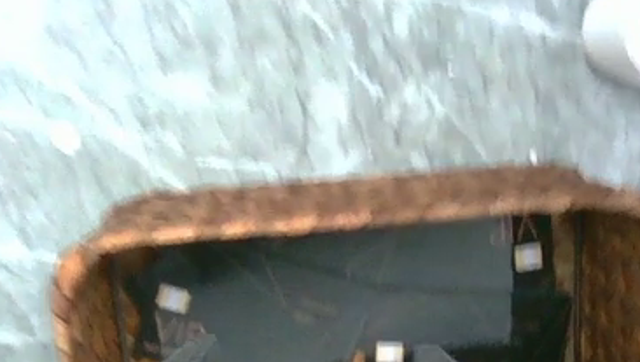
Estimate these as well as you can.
What's the depth of the surface at (6, 329) in this frame? -> Judging by eye, the surface at (6, 329) is 0.299 meters from the camera.
distance from the surface at (58, 205) to the surface at (436, 4)? -> The distance from the surface at (58, 205) to the surface at (436, 4) is 0.163 meters.
Find the depth of the surface at (539, 327). -> In this image, the depth of the surface at (539, 327) is roughly 0.309 meters.
